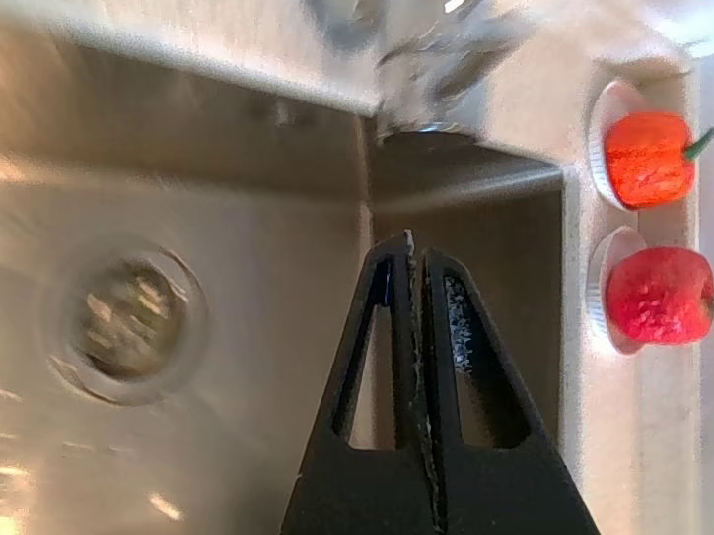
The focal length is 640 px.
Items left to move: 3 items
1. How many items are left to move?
There are 3 items left to move.
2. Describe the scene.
A black two-fingered gripper points into a metal sink with a round drain on the left. On the right ledge, a red apple and an orange item with a green stem sit in white paper cups. Part of a shiny faucet is visible at the top.
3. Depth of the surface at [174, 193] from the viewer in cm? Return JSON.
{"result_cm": 50.1}
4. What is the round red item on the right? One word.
Apple
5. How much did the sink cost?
Can't tell from the photo.
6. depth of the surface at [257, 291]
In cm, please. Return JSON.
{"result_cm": 55.0}
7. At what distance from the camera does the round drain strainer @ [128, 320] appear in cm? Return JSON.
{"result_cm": 46.2}
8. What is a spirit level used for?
Checking if surfaces are level.
